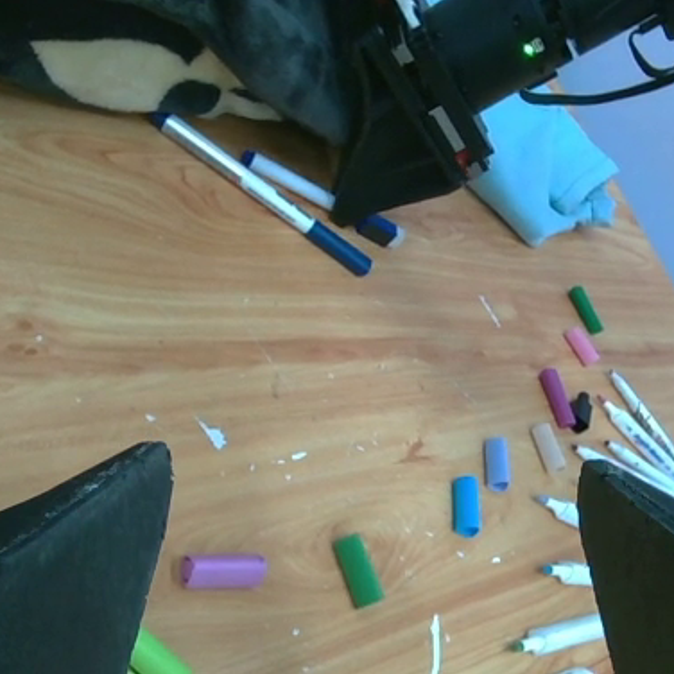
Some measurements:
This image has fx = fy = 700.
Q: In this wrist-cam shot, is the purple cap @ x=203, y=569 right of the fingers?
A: no
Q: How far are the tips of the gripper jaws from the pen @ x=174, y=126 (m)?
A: The fingertips are 0.280 metres from the pen @ x=174, y=126.
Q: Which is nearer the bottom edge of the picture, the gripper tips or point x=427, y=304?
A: The gripper tips are nearer the bottom of the picture than point x=427, y=304.
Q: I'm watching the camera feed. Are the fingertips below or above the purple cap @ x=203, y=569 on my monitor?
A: The fingertips appear above the purple cap @ x=203, y=569 in the 2D image.
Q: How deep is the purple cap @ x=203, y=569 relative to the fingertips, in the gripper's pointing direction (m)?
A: About 0.028 metres.
